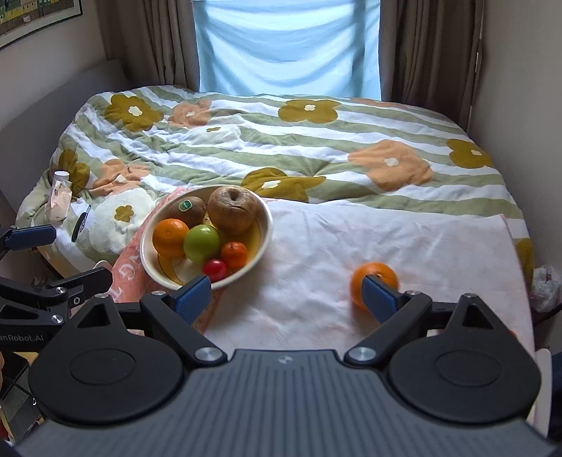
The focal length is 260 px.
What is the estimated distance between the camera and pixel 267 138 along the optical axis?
3.142 ft

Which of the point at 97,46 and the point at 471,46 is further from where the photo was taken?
the point at 97,46

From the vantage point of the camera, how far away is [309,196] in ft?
2.358

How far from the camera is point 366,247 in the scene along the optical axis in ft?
1.192

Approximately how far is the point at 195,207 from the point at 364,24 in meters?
1.426

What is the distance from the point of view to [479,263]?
0.321 metres

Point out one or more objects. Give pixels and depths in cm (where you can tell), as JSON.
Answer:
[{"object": "white cloth", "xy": [403, 239], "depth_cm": 36.8}, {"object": "loose orange", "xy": [358, 280]}]

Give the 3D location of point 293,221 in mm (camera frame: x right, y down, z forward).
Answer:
(14, 7, 408)

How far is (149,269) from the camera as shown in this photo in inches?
12.25

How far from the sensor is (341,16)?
1120 mm

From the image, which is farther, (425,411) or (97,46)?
(97,46)

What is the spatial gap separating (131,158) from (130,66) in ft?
2.819

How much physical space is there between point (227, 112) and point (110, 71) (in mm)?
934

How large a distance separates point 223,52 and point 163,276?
1544 mm

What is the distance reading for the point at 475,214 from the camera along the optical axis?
1.974ft

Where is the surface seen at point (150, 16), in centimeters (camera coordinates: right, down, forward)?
(-78.7, -117.9, 104.1)

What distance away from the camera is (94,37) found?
102.2 centimetres

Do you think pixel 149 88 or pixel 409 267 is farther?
pixel 149 88
